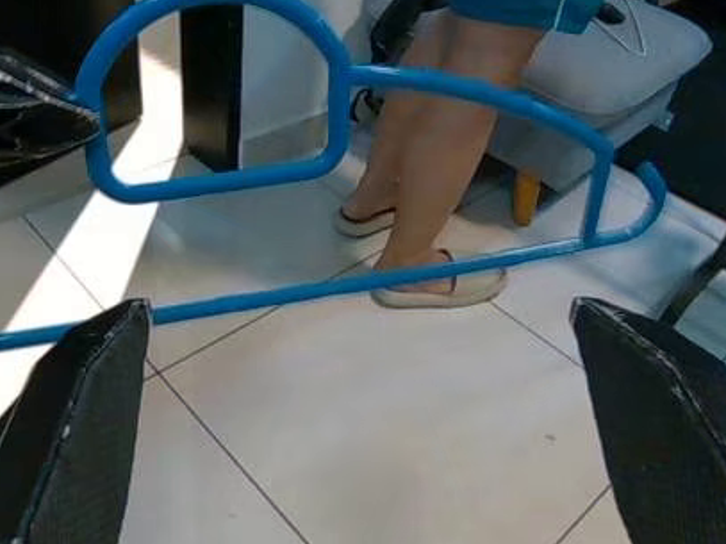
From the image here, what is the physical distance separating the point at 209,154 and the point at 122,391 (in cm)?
134.2

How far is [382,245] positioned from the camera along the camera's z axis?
4.261 ft

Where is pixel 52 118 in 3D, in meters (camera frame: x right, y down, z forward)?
(-0.084, -0.041, 0.187)

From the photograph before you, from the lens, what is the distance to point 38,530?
67 millimetres

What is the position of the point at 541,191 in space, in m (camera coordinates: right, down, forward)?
(0.356, -0.164, 1.485)

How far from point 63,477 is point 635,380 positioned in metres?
0.068

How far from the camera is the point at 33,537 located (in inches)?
2.61

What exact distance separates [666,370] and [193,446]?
93.5 cm

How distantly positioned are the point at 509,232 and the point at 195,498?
2.491 feet

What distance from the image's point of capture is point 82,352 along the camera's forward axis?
8.5 centimetres

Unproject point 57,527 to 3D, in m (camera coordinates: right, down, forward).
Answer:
(-0.031, 0.026, 0.072)

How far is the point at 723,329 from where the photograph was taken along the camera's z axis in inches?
49.60

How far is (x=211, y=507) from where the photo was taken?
906mm

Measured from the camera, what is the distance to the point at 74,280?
1.145 m

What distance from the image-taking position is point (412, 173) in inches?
42.10

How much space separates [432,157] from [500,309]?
1.029ft

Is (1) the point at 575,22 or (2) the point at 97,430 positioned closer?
(2) the point at 97,430

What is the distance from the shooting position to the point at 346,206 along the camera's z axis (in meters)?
1.292

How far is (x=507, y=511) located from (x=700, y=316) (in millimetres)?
548
